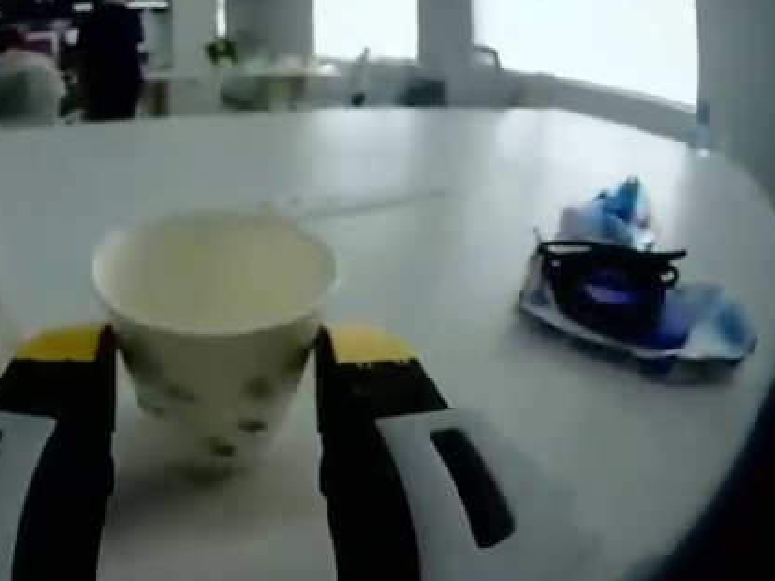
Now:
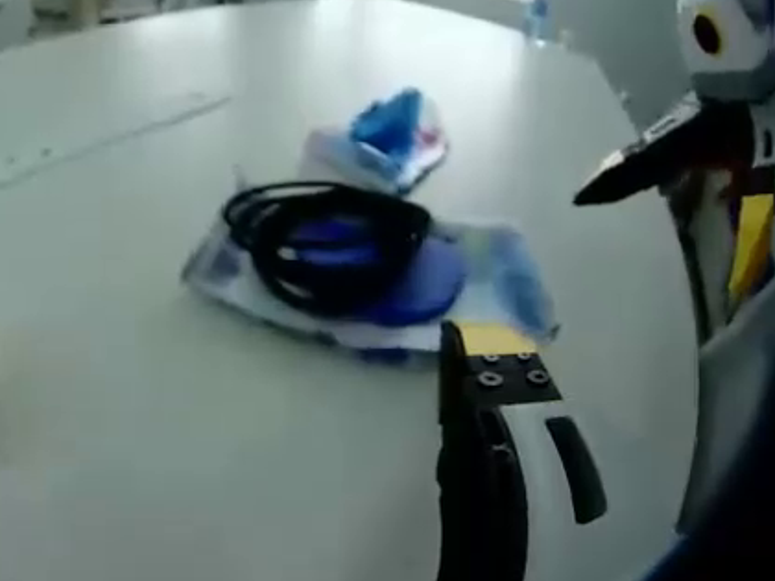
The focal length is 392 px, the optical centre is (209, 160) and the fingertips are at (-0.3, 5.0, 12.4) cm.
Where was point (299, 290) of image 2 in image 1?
[596, 317]
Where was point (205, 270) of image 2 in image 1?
[529, 299]
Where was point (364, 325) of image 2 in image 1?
[641, 344]
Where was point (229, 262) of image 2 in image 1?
[542, 295]
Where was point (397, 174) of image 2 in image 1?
[632, 246]
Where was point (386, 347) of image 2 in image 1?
[662, 356]
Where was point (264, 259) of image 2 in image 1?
[566, 295]
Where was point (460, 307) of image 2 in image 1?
[693, 336]
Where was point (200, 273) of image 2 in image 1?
[526, 301]
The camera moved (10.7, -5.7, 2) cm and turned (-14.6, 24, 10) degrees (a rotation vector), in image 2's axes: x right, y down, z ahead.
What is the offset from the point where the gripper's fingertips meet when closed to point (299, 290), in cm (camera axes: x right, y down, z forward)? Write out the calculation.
In image 1: (596, 317)
Lens distortion: too large to triangulate
Depth by eye ≈ 19.3 cm
Right of the camera ≈ 4.7 cm
Down from the camera ≈ 6.8 cm
Offset = (right, down, depth) − fingertips = (4.7, 6.8, 19.3) − (-0.3, 5.0, 12.4) = (5.0, 1.8, 6.9) cm
Between the fingers? no
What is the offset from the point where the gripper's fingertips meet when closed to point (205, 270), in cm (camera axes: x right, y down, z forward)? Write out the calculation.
In image 1: (529, 299)
Lens distortion: too large to triangulate
Depth by eye ≈ 20.5 cm
Right of the camera = (x − centre x) × depth ÷ focal length = (205 − 209) × 20.5 ÷ 392 = -0.2 cm
Down from the camera = (y − centre y) × depth ÷ focal length = (270 − 160) × 20.5 ÷ 392 = 5.8 cm
Offset = (right, down, depth) − fingertips = (-0.2, 5.8, 20.5) − (-0.3, 5.0, 12.4) = (0.1, 0.8, 8.1) cm
Between the fingers? no
